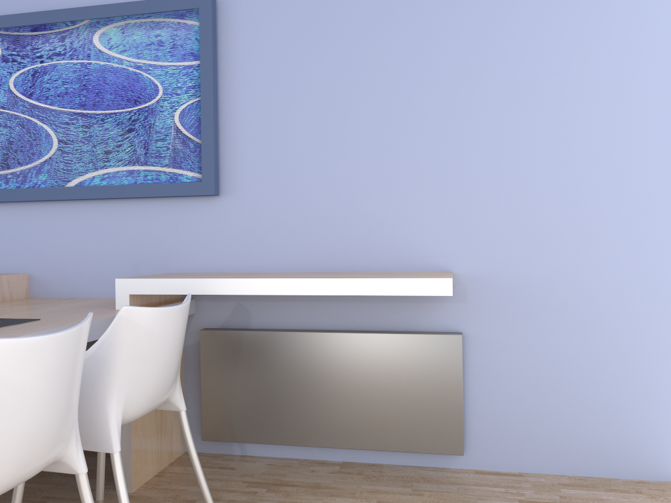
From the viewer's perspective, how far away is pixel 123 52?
2.69 m

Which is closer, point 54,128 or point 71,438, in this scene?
point 71,438

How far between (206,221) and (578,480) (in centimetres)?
193

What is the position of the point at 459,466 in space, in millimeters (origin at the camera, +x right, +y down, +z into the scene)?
(529, 917, 2476)

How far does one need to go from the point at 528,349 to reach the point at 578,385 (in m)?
0.24

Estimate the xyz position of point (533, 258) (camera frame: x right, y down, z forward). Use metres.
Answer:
(0.82, 0.03, 2.40)

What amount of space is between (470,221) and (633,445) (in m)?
1.11

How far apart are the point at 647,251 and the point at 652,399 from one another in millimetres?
592

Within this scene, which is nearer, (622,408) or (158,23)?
(622,408)

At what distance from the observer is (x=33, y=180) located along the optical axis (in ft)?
9.16

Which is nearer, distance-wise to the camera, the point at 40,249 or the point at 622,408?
the point at 622,408

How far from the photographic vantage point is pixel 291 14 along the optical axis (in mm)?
2597

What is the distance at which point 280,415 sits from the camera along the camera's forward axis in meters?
2.55

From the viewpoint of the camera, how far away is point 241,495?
2.24 m

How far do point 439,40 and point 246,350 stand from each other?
1.58 m

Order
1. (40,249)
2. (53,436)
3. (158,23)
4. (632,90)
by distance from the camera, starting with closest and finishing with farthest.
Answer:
(53,436), (632,90), (158,23), (40,249)

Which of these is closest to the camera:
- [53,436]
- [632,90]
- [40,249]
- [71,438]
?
[53,436]

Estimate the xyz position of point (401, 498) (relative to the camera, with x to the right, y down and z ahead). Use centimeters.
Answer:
(25, 93, 219)

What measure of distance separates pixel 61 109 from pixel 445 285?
2.00 m

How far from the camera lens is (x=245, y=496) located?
7.30 feet

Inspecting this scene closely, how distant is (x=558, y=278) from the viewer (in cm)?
239

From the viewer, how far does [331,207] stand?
2573mm

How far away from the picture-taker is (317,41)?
2.58 meters
